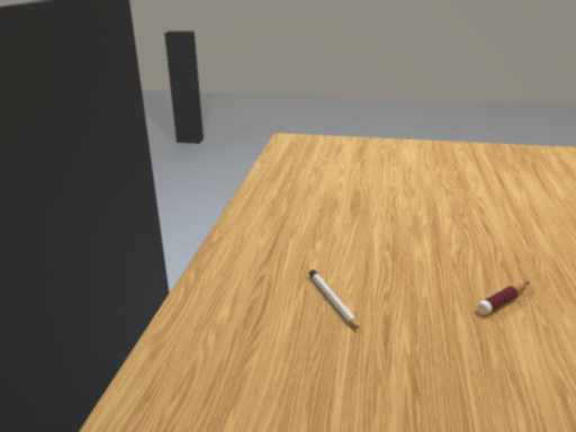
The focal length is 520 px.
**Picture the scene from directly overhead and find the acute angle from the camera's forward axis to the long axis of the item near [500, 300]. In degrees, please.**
55

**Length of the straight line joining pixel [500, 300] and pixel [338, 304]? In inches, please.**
7.2

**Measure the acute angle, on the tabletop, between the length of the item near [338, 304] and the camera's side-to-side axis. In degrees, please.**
67

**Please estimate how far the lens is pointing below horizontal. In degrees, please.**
27

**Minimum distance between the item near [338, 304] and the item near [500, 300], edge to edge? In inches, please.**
5.5

